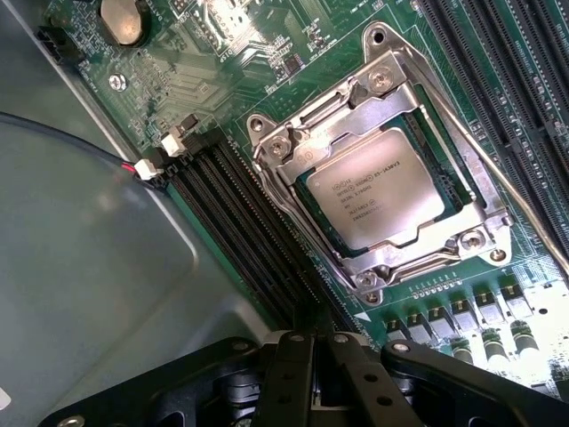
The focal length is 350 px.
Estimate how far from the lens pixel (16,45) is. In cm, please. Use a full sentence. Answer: Looking through the camera, pixel (16,45) is about 14.9 centimeters away.
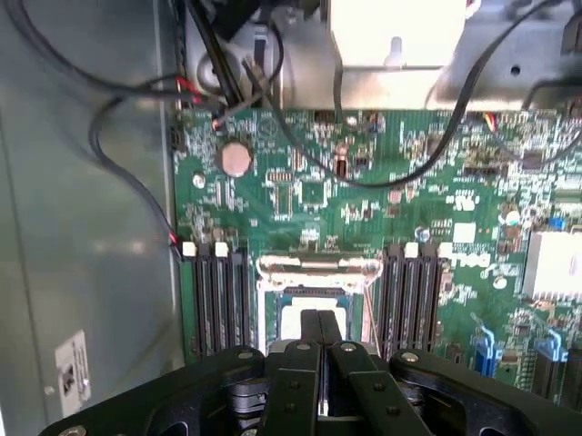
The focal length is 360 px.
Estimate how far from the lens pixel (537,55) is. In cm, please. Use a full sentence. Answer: Looking through the camera, pixel (537,55) is about 21.6 centimeters away.
